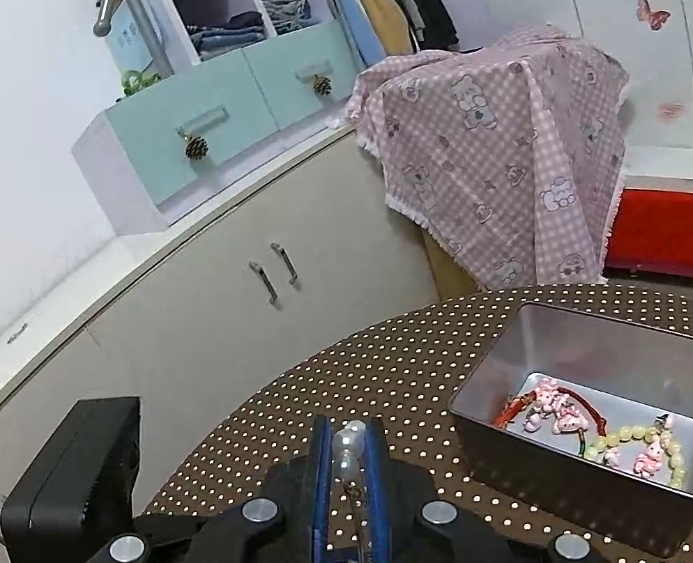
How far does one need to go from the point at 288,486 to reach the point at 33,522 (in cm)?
6.8

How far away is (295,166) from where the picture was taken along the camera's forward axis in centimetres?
93.7

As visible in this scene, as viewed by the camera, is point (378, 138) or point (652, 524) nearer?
point (652, 524)

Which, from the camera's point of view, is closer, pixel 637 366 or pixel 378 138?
pixel 637 366

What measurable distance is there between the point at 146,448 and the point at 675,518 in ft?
2.694

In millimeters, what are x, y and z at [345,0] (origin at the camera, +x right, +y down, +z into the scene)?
(-2, -820, 1058)

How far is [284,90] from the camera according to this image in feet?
3.293

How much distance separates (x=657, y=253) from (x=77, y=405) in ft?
4.832

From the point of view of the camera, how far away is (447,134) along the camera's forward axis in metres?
0.975

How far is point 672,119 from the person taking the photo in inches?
43.45

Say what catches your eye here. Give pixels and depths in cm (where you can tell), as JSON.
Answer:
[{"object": "pink checked cloth", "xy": [500, 146], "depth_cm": 89.8}, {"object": "grey metal tin", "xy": [597, 419], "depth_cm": 22.5}, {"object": "pearl-and-chain necklace", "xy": [348, 440]}]

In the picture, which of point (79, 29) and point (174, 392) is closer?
point (174, 392)

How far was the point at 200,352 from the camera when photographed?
31.34 inches

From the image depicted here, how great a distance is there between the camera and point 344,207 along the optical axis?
3.436 feet

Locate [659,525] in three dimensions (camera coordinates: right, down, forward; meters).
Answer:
(0.143, 0.105, 0.132)

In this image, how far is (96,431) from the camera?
0.110 metres

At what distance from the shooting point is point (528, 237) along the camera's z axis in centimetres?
95.4

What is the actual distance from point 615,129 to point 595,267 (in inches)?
21.32
